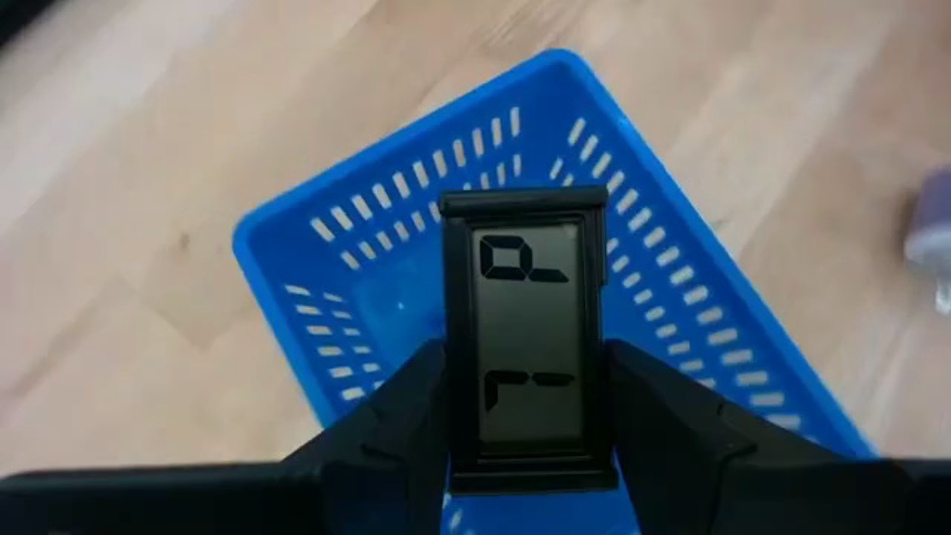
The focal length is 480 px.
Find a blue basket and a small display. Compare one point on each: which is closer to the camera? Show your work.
Blue basket: pixel (372, 283), depth ≈ 20.1 cm
Small display: pixel (525, 349), depth ≈ 9.7 cm
Comparison: 9.7 < 20.1
Closer to the camera: small display
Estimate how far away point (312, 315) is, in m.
0.15
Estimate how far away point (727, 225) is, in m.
0.21
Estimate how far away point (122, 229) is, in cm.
21.1
